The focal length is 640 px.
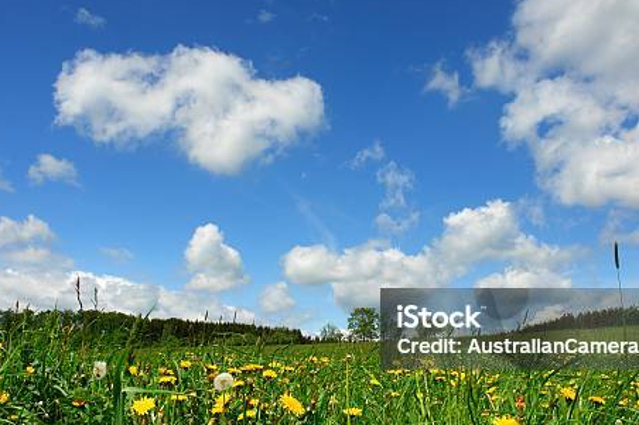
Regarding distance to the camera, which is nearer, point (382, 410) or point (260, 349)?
point (382, 410)

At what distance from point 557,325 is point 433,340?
732cm

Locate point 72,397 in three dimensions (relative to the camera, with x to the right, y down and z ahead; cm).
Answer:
(-118, 88, 301)

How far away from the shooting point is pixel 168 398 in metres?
3.28

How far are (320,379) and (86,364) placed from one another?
6.37 ft

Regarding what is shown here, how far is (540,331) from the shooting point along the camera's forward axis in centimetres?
1284

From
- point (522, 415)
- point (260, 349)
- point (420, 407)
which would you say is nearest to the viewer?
point (522, 415)

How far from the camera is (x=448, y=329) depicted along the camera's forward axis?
5.53 meters

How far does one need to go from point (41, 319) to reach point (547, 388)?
13.1 feet

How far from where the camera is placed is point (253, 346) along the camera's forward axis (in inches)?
190

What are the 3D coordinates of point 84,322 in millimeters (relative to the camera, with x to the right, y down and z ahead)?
(-1860, 872, 5005)

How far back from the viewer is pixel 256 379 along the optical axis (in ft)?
12.8

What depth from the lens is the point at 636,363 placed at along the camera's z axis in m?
12.2

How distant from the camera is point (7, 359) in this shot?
10.8ft

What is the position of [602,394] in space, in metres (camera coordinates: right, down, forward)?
(2.13, 1.37, 4.85)

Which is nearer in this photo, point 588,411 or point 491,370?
point 588,411

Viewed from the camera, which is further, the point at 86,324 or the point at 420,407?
the point at 86,324

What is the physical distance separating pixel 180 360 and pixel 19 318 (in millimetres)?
1723

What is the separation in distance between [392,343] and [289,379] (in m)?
4.09

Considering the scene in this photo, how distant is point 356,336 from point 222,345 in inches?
177

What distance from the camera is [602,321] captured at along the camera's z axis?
15.2 meters

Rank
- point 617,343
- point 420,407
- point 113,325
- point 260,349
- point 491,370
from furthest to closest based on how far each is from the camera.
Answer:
point 617,343
point 491,370
point 113,325
point 260,349
point 420,407

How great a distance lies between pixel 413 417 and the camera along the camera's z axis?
12.3 feet
